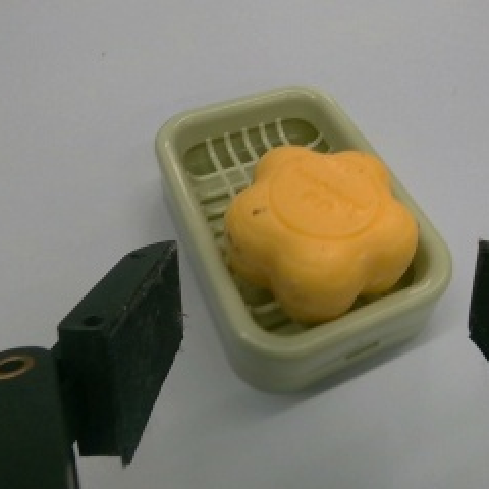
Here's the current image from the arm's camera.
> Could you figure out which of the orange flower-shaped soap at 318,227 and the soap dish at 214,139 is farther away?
soap dish
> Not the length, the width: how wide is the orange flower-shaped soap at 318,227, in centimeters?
6
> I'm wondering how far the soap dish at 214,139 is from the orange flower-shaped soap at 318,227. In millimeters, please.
83
